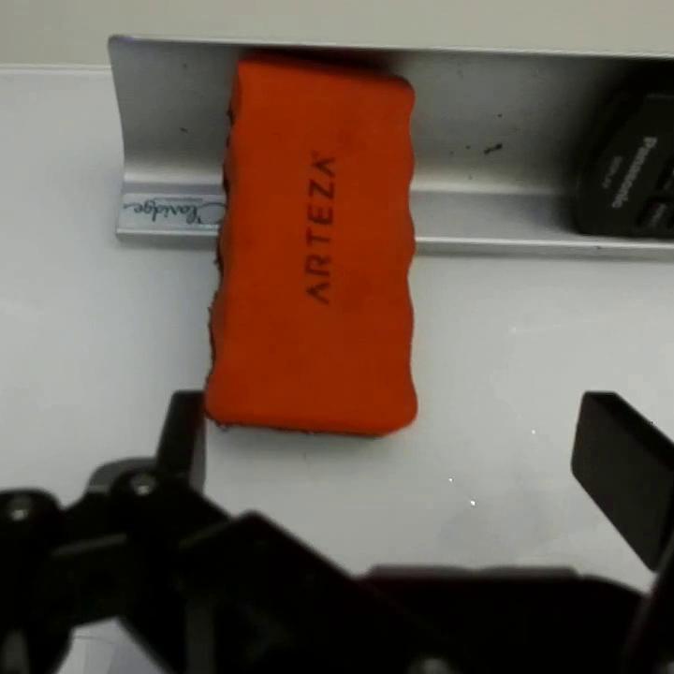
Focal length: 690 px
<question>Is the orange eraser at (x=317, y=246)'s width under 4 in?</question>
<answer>yes</answer>
